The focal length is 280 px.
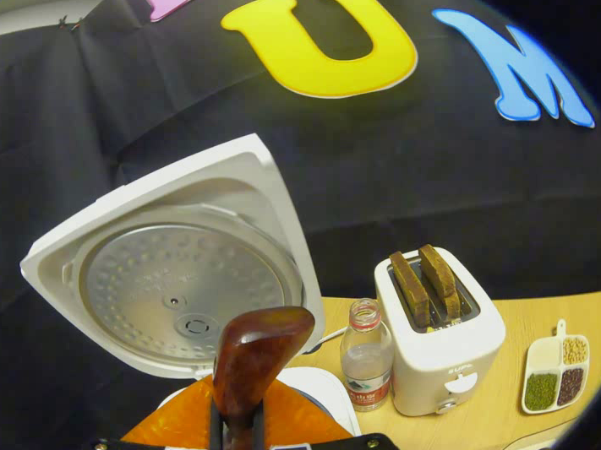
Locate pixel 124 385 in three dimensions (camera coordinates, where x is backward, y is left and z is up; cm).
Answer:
(-62.7, 57.9, -62.7)

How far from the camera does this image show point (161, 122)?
0.511 meters

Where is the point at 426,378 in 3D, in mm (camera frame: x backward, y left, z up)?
(-225, -149, -172)

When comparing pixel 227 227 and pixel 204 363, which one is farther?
pixel 204 363

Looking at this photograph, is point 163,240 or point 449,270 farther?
point 449,270

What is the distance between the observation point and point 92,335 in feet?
0.557

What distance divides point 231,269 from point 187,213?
55 millimetres

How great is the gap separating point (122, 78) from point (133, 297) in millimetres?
646

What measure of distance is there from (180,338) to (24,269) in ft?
0.508

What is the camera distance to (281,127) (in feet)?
1.596

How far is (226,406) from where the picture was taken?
3.21 inches

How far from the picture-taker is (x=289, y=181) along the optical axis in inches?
20.77

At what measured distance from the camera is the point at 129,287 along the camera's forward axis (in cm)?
16.7

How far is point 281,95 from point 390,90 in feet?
0.664

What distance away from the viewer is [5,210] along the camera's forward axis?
0.394 meters

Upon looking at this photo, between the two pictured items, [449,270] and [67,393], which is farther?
[67,393]

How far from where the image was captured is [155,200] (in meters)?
0.144

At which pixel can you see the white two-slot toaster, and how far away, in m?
(438, 343), 0.226 m
